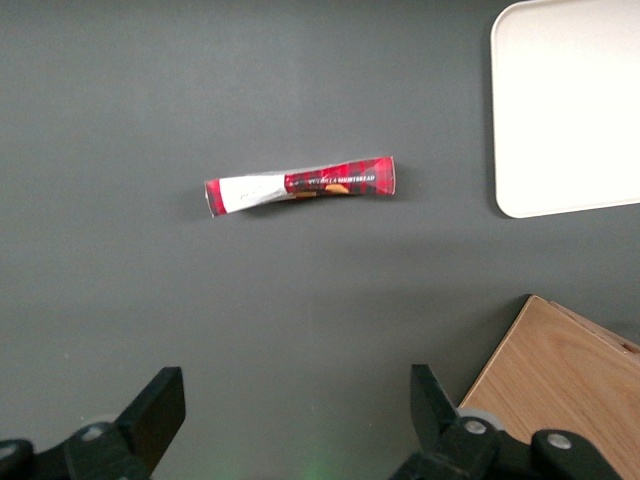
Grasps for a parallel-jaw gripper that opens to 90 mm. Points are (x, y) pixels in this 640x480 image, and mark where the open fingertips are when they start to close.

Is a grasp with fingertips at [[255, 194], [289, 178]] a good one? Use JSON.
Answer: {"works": false, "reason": "too_narrow"}

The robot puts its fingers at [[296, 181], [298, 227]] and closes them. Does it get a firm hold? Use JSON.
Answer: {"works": false, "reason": "finger_hits_object"}

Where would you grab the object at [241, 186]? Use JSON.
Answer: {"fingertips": [[297, 162], [303, 203]]}

